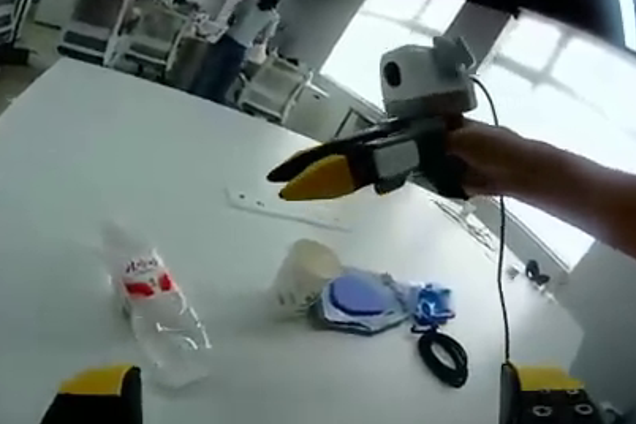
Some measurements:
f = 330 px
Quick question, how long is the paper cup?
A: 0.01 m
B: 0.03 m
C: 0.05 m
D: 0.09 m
D
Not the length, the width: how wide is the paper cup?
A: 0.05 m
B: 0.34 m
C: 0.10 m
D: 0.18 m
A
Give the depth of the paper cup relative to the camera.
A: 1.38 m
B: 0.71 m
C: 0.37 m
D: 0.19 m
C
